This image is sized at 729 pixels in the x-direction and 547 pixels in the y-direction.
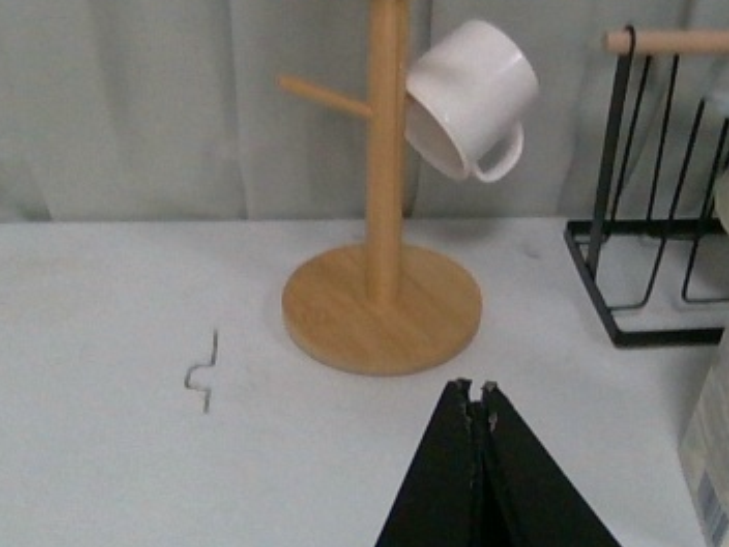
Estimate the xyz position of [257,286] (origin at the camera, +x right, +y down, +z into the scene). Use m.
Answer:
(-0.071, 0.008, 0.555)

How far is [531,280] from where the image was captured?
0.563 meters

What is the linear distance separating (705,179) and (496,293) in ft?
0.599

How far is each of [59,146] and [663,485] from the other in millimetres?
430

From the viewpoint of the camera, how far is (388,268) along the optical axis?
19.73 inches

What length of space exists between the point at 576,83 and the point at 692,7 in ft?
0.281

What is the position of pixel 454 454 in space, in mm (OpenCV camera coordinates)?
(9, 18, 85)

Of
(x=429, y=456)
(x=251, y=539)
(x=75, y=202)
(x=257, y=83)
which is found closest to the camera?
(x=429, y=456)

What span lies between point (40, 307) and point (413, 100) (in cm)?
27.5

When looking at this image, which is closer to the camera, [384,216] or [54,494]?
[54,494]

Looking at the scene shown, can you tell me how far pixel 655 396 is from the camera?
0.473 m

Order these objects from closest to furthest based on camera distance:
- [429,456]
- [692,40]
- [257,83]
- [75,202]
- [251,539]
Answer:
[429,456]
[251,539]
[692,40]
[257,83]
[75,202]

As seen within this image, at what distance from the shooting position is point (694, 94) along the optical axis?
1.760 feet

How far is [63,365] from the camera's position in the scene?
49.1 centimetres

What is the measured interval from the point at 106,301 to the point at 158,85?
0.144 meters

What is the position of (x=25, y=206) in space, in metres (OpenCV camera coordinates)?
(-0.248, -0.050, 0.608)

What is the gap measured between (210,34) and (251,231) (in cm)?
15.6

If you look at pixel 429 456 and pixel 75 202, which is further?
pixel 75 202

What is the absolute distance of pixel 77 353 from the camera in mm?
500

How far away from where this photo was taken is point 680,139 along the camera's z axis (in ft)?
1.848

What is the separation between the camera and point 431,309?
51.3cm

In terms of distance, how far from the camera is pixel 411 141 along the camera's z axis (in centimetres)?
50.0
